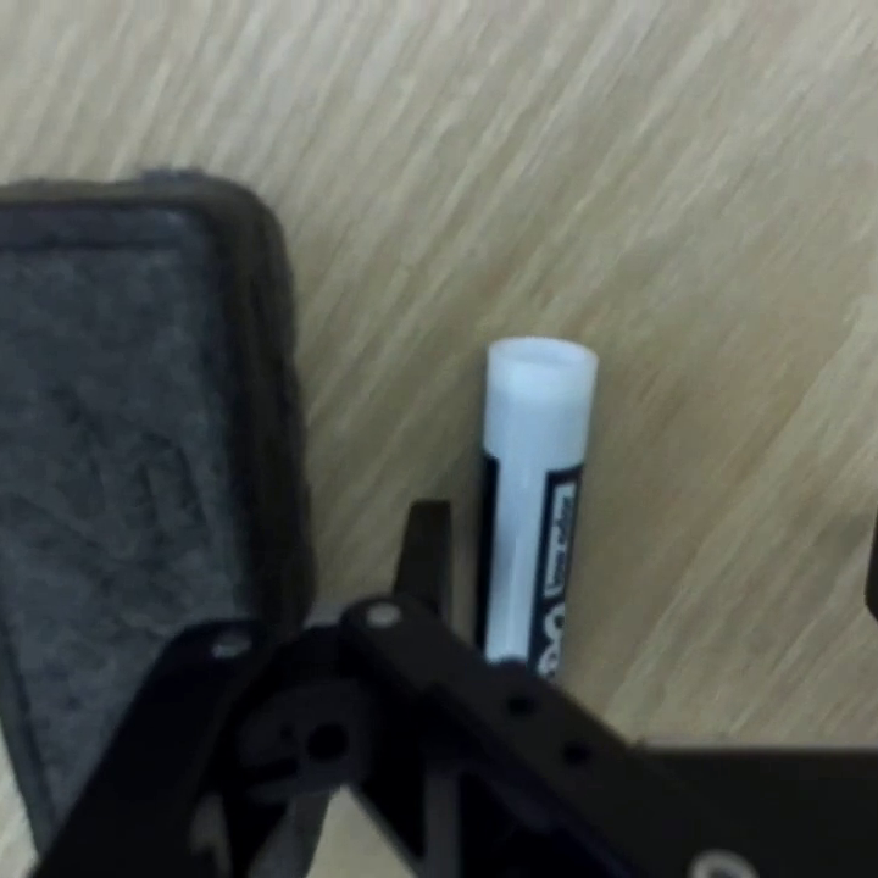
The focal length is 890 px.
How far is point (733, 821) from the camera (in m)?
0.076
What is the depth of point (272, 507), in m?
0.138
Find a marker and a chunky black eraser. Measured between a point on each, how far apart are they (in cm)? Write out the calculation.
Marker: at (539, 489), depth ≈ 14.9 cm
Chunky black eraser: at (84, 489), depth ≈ 13.0 cm
Gap across the image ≈ 6.7 cm
Depth gap = 14.9 - 13.0 = 1.9 cm
Straight-line distance = √(gap across the image² + depth gap²) = √(6.7² + 1.9²) = 7.0 cm
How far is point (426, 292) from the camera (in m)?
0.151
